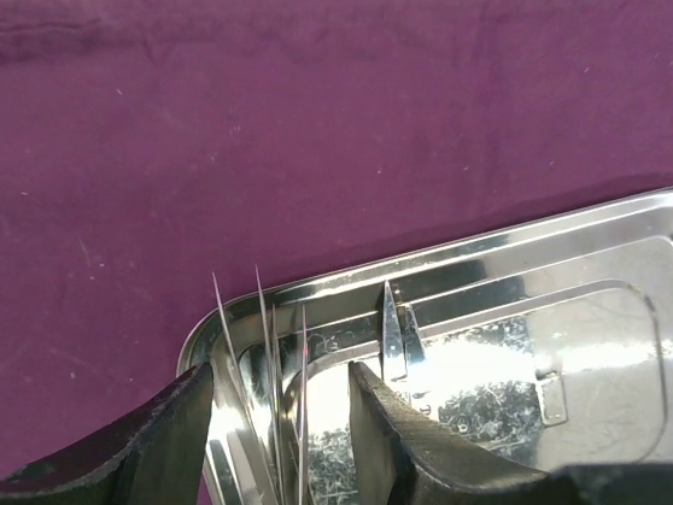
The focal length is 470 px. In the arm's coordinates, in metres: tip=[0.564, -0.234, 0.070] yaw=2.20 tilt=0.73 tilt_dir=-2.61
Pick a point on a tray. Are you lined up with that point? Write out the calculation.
Tray: at (589, 346)
Spot straight below the gripper: (275, 338)
Gap right in the image ≈ 0.136 m
Gap up in the image ≈ -0.006 m
Image right, in the arm's axes = (cos(yaw), sin(yaw)) = (cos(2.20), sin(2.20)) = (-0.589, 0.808)
Image up, in the arm's axes = (-sin(yaw), cos(yaw)) = (-0.808, -0.589)
Move = gap right × image right + gap up × image up = 0.136 × (-0.589, 0.808) + (-0.006) × (-0.808, -0.589) = (-0.075, 0.113) m
New position = tip + move = (0.564, -0.234) + (-0.075, 0.113) = (0.489, -0.121) m
Distance to move = √((-0.075)² + 0.113²) = 0.136 m
Lined up (within 0.02 m)? 0.136 ≥ 0.02, so no
